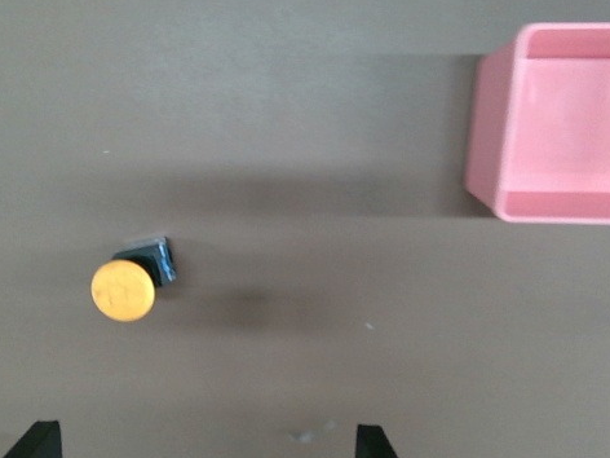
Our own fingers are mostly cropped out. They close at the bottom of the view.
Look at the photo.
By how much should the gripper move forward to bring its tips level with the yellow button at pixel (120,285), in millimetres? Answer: 144 millimetres.
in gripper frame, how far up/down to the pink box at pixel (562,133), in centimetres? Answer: Up: 12.3 centimetres.
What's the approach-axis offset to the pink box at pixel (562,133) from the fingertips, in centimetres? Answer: 19.6 centimetres.
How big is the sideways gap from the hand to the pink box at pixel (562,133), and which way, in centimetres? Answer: Right: 23.4 centimetres.
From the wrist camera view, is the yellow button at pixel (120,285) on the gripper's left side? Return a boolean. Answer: True
